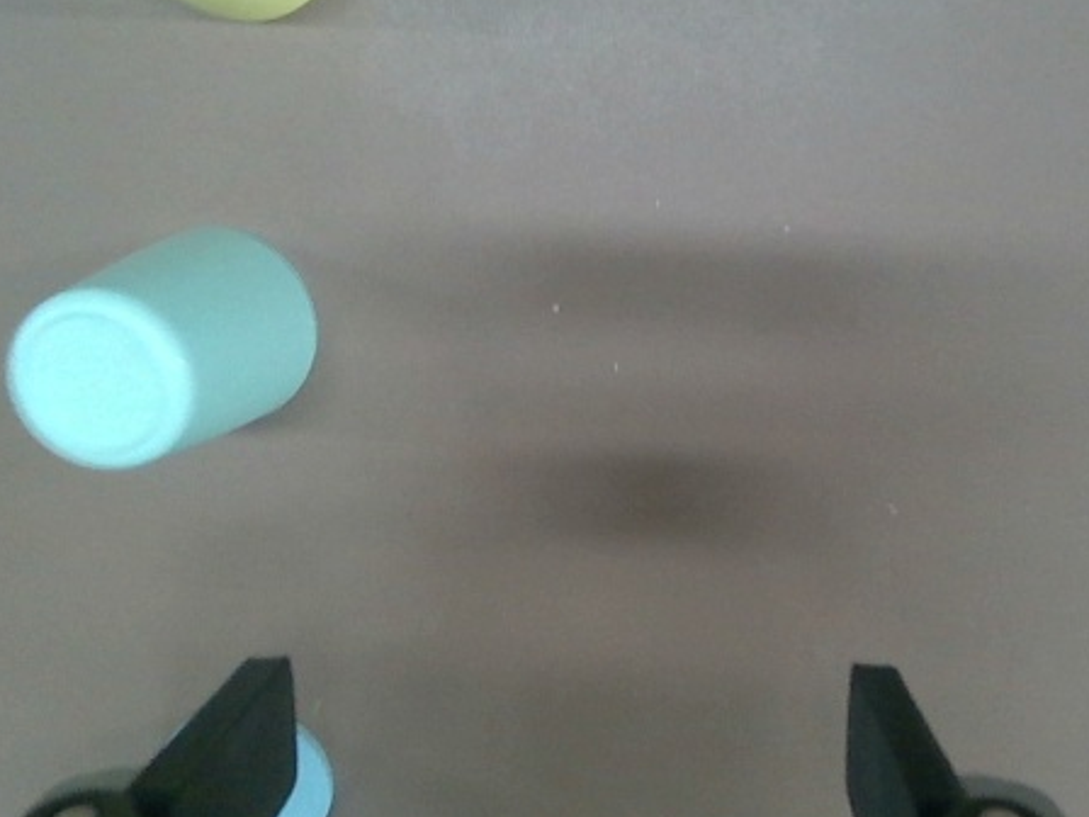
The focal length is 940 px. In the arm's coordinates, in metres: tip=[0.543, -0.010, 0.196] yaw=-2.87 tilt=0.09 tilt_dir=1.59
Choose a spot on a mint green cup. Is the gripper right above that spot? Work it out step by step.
Mint green cup: pixel (185, 341)
Spot straight below the gripper: (621, 395)
Error right in the image ≈ -0.131 m
Error up in the image ≈ 0.036 m
Image right, in the arm's axes = (cos(yaw), sin(yaw)) = (cos(-2.87), sin(-2.87)) = (-0.963, -0.268)
Image up, in the arm's axes = (-sin(yaw), cos(yaw)) = (0.268, -0.963)
Move = error right × image right + error up × image up = -0.131 × (-0.963, -0.268) + 0.036 × (0.268, -0.963) = (0.136, 0.000) m
New position = tip + move = (0.543, -0.010) + (0.136, 0.000) = (0.679, -0.010) m
Distance to move = √(0.136² + 0.000²) = 0.136 m
Lined up (within 0.02 m)? 0.136 ≥ 0.02, so no
